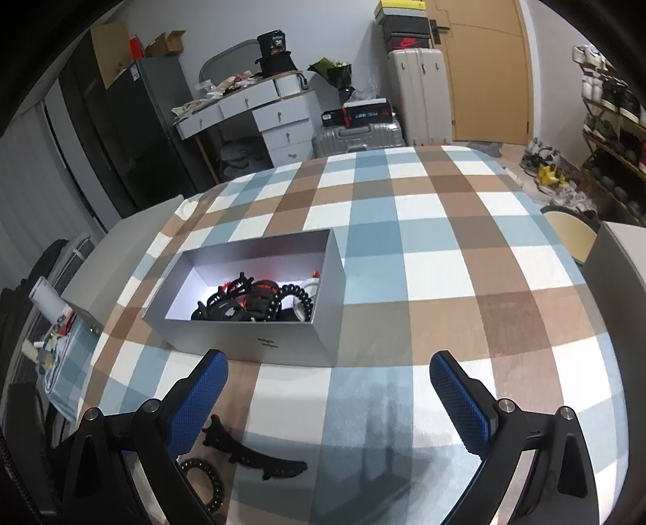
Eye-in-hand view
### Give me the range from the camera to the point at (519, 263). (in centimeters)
20.5 cm

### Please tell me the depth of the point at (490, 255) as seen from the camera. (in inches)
8.7 in

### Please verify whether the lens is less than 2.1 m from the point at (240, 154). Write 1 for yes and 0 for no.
1

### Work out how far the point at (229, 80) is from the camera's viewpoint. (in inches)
44.4 in

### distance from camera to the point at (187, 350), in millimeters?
220 mm

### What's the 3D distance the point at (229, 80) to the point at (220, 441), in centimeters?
182.8 cm

